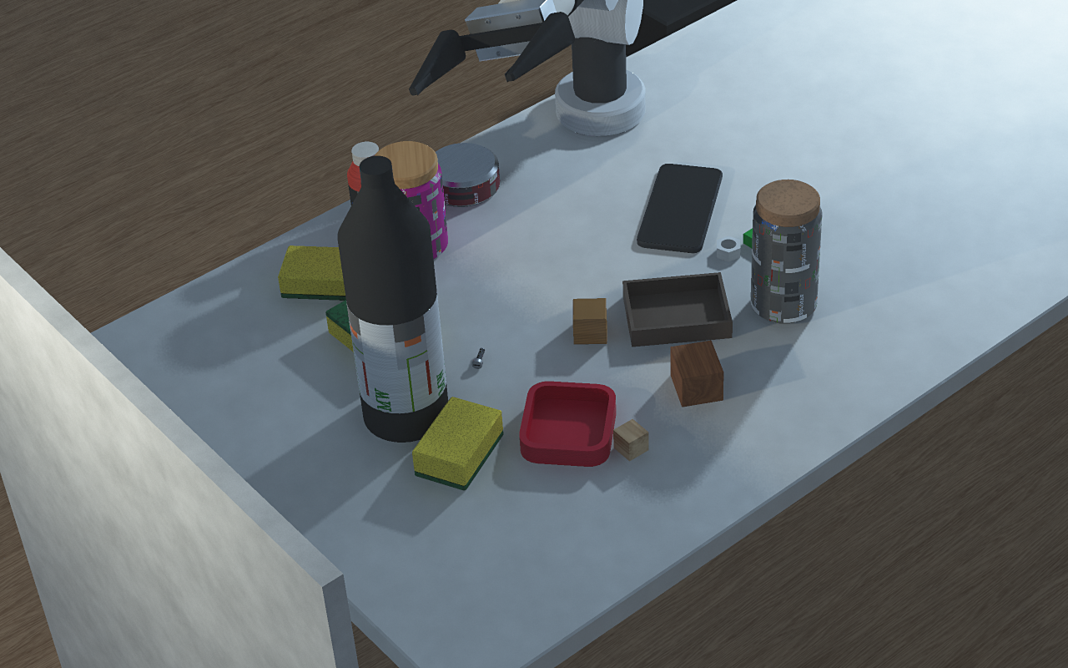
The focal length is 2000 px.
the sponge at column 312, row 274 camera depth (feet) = 7
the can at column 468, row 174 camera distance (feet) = 7
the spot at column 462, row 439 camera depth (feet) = 6
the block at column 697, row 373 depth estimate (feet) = 7
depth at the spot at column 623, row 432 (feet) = 6
